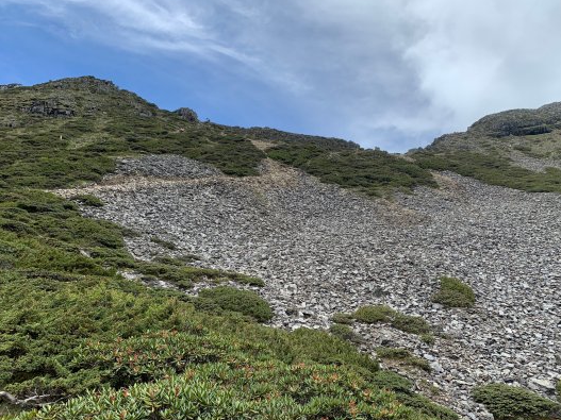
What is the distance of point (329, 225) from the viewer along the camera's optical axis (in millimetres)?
39460

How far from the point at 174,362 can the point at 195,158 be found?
4984cm

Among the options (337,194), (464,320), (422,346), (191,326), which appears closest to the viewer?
(191,326)

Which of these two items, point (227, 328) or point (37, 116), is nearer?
point (227, 328)

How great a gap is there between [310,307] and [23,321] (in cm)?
1223

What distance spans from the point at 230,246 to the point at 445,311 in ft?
53.7

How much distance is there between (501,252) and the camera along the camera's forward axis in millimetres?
30377

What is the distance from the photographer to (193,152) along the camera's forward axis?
5909cm

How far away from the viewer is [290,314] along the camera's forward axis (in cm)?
1797

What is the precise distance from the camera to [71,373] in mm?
9048

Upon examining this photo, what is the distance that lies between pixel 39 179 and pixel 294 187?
2984 centimetres

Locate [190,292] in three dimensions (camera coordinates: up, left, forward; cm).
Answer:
(-422, 459, 1919)

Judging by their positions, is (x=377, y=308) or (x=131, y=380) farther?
(x=377, y=308)

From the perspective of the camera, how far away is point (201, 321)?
1389cm

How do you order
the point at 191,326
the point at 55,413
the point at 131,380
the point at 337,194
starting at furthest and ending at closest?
the point at 337,194, the point at 191,326, the point at 131,380, the point at 55,413

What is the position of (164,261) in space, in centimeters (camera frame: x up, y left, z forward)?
(-317, 720, 2346)

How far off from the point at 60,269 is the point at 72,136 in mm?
50033

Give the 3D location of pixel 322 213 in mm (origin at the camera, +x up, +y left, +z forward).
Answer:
(-378, -4946, 44682)

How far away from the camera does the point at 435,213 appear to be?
148ft

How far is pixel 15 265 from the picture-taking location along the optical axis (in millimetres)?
16647

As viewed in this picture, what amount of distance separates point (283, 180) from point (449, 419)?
150ft

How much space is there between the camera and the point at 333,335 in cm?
1592

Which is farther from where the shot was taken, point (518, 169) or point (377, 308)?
point (518, 169)
